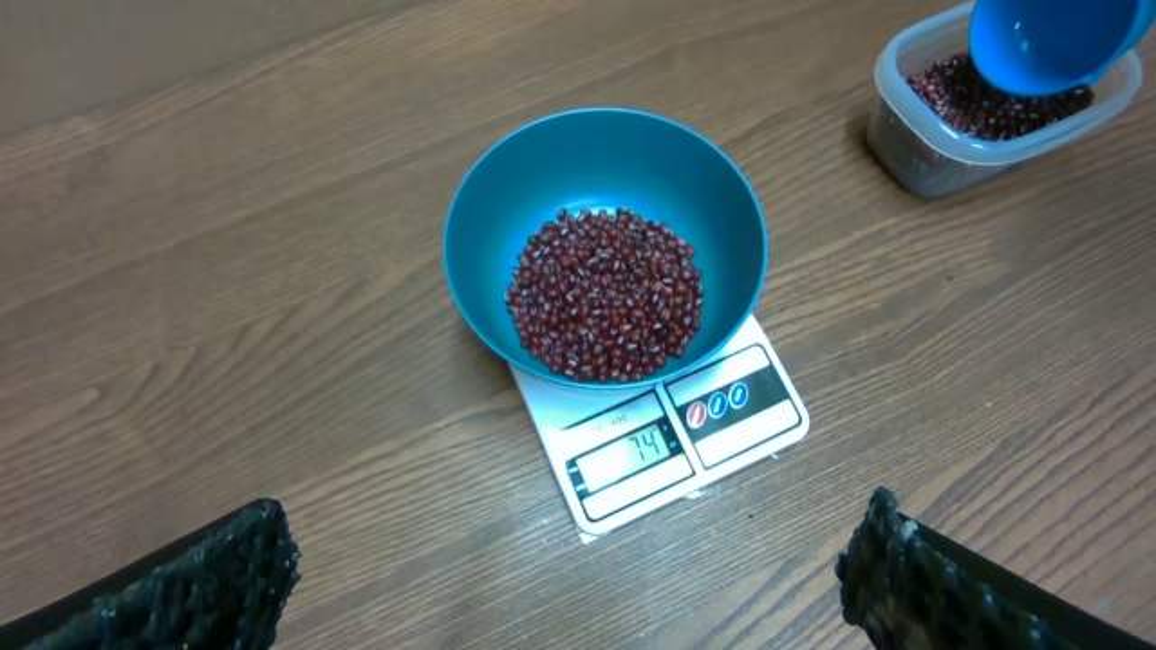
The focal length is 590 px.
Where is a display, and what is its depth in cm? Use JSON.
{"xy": [636, 450], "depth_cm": 34.3}
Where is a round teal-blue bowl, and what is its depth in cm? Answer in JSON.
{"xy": [596, 159], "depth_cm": 36.1}
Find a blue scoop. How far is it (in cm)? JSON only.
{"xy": [1050, 44], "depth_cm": 36.5}
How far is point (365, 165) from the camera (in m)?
0.452
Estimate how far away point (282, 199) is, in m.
0.441
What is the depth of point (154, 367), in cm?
38.7
